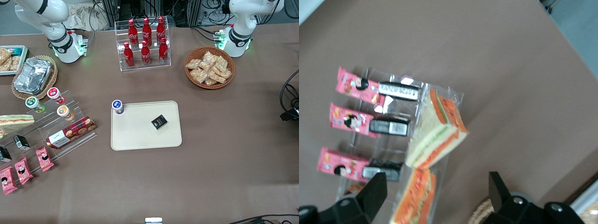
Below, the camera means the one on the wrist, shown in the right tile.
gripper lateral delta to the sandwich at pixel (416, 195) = 46 millimetres to the left.
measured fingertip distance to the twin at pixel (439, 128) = 90 millimetres.
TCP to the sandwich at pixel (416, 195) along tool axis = 125 millimetres.
